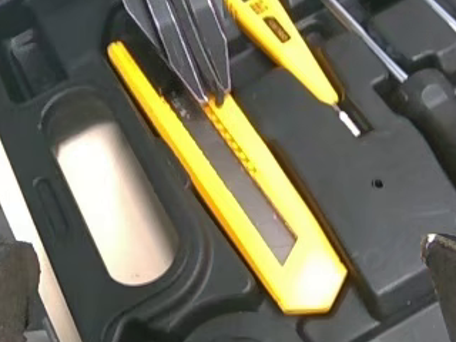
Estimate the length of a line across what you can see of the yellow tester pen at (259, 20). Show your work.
True span ≈ 1.7 cm
Opposite edges: (247, 31), (281, 3)
Span in pixels = √((281 - 247)² + (31 - 3)²) = 44 px
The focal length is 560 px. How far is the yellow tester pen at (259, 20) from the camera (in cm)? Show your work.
Distance = focal length · true span / span in pixels = 560 · 1.7 / 44 = 21.6 cm
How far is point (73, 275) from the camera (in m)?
0.17
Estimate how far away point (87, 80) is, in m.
0.21
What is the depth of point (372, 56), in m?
0.19
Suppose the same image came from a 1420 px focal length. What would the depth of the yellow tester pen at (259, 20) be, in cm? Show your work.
Distance = focal length · true span / span in pixels = 1420 · 1.7 / 44 = 54.9 cm
